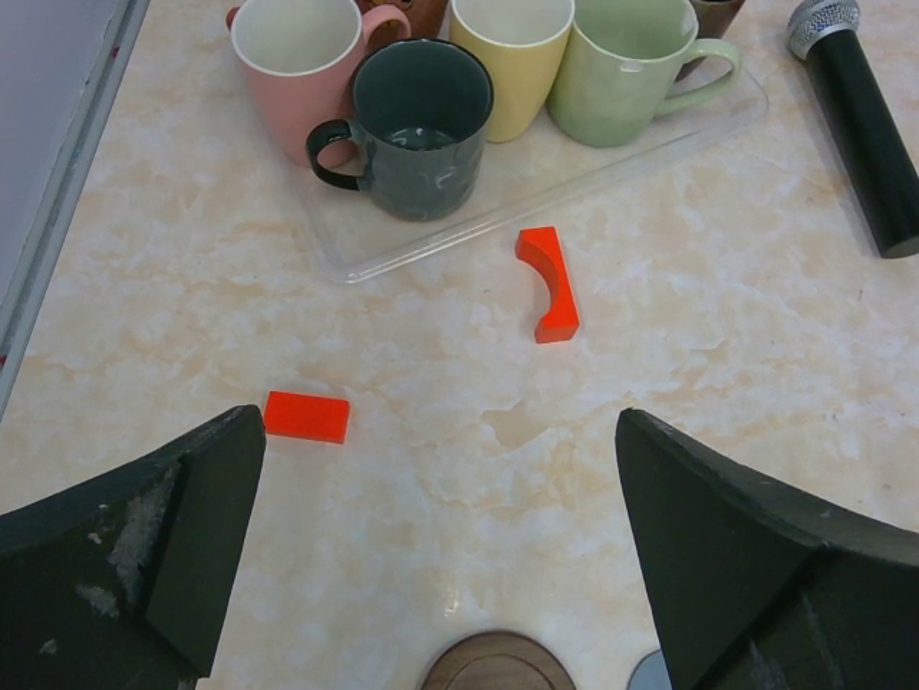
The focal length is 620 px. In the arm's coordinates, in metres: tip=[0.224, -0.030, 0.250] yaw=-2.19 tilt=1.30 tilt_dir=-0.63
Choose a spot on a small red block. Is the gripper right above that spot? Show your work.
Small red block: pixel (309, 417)
Going straight down, the gripper lands at: (425, 546)
Error right in the image: about -0.072 m
Error up in the image: about 0.074 m
Image right, in the arm's axes = (cos(yaw), sin(yaw)) = (cos(-2.19), sin(-2.19)) = (-0.580, -0.814)
Image up, in the arm's axes = (-sin(yaw), cos(yaw)) = (0.814, -0.580)
Move = error right * image right + error up * image up = -0.072 * (-0.580, -0.814) + 0.074 * (0.814, -0.580) = (0.102, 0.016) m
New position = tip + move = (0.224, -0.030) + (0.102, 0.016) = (0.326, -0.014) m
Length of the move = sqrt(0.102^2 + 0.016^2) = 0.103 m
Lined up (within 0.02 m)? 0.103 >= 0.02, so no
